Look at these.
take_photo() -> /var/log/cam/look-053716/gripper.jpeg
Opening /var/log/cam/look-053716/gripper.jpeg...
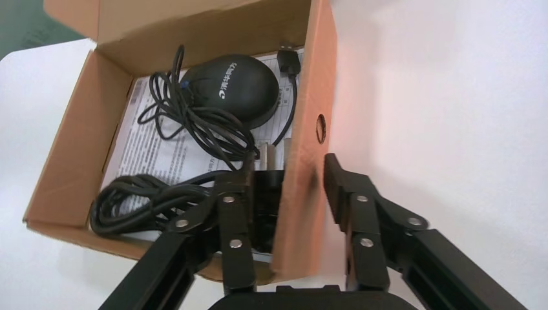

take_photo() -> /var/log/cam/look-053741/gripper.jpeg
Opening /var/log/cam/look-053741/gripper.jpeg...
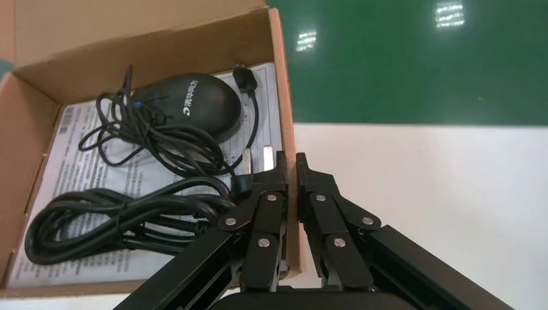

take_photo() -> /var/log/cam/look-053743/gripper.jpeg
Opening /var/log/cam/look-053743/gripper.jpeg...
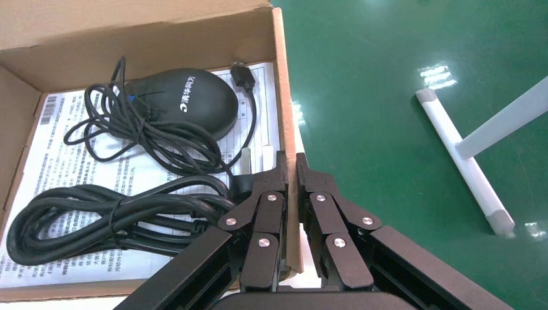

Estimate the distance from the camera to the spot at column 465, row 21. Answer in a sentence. The spot at column 465, row 21 has a depth from the camera of 103.5 cm.
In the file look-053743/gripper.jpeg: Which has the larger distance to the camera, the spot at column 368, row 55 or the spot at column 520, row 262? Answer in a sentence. Depth comparison of the spot at column 368, row 55 and the spot at column 520, row 262: the farther is the spot at column 368, row 55.
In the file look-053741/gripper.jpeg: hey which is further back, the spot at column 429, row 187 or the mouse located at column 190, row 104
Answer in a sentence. Of the spot at column 429, row 187 and the mouse located at column 190, row 104, the more remote from the camera is the spot at column 429, row 187.
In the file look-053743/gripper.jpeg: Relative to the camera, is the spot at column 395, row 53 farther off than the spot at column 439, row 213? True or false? True
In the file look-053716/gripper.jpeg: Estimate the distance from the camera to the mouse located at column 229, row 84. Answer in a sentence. The distance from the camera to the mouse located at column 229, row 84 is 19.2 cm.
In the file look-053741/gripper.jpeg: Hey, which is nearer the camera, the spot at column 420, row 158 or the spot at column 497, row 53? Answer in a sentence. The nearer to the camera, of the spot at column 420, row 158 and the spot at column 497, row 53, is the spot at column 420, row 158.
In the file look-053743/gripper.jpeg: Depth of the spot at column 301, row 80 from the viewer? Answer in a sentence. The distance from the camera to the spot at column 301, row 80 comes out to 98.8 cm.
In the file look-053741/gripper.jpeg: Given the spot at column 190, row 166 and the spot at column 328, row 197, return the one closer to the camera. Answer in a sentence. Looking at the spot at column 190, row 166 and the spot at column 328, row 197, what sits nearer the lens is the spot at column 328, row 197.
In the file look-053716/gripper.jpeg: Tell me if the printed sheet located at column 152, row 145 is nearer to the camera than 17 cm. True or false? False
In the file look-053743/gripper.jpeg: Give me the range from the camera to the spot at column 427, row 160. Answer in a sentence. The distance between the lens and the spot at column 427, row 160 is 86.9 cm.
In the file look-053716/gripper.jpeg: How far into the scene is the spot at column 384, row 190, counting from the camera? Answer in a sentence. The camera sees the spot at column 384, row 190 at a depth of 16.9 cm.
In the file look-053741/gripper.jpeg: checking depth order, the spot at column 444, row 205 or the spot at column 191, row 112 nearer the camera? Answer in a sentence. The spot at column 444, row 205 and the spot at column 191, row 112 differ in depth, and the closer of them is the spot at column 191, row 112.
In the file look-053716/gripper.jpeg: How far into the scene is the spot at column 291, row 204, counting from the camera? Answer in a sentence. In camera coordinates, the spot at column 291, row 204 has a depth of 13.0 cm.
